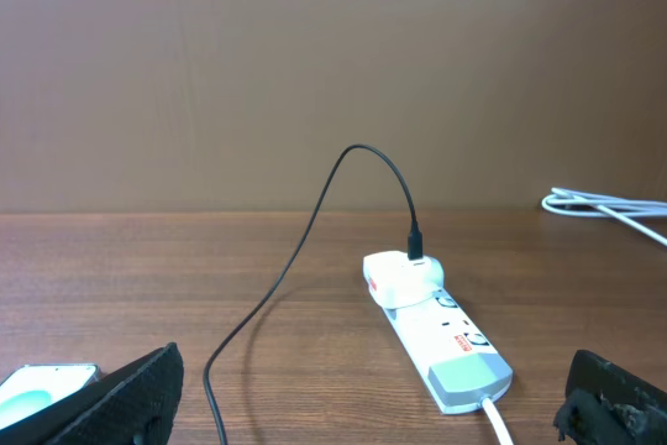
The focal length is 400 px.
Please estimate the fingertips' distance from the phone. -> 35.1 cm.
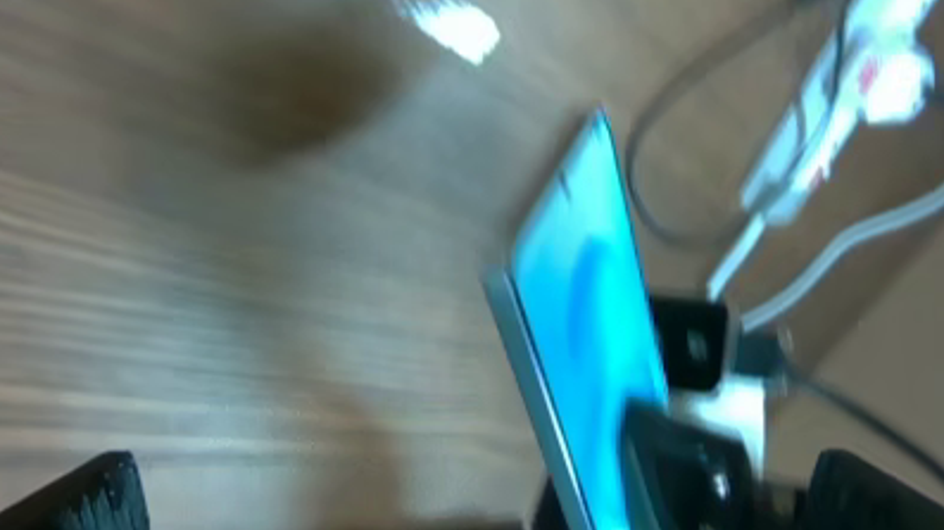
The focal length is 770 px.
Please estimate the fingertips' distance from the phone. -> 9.2 cm.
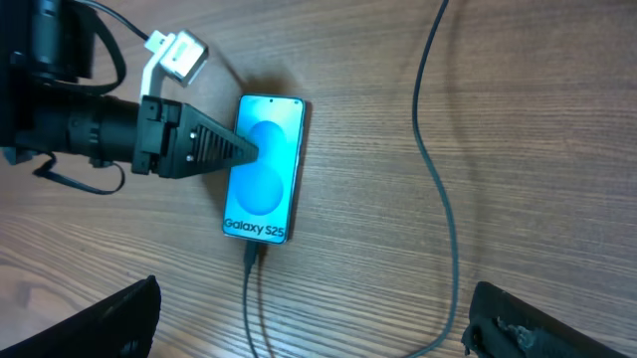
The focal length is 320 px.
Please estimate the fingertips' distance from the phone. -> 23.1 cm.
